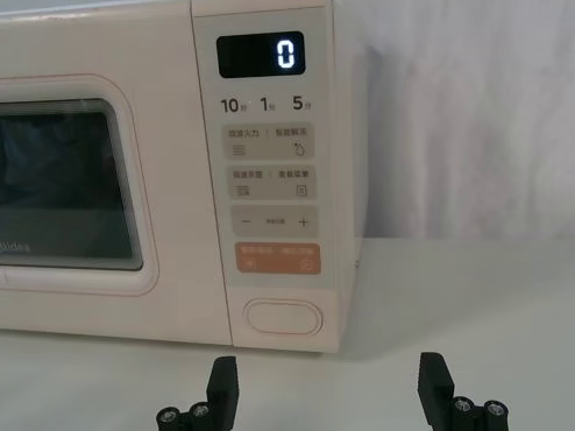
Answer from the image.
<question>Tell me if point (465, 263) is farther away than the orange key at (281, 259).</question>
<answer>Yep</answer>
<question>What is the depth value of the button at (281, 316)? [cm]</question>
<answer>I'd say 32.5 cm.</answer>
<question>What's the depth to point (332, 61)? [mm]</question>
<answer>Point (332, 61) sits about 261 mm away.</answer>
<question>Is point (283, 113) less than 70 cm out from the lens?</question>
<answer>Yep</answer>
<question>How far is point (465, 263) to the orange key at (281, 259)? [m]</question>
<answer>Roughly 0.256 m.</answer>
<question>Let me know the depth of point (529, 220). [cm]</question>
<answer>It's about 58.4 cm away.</answer>
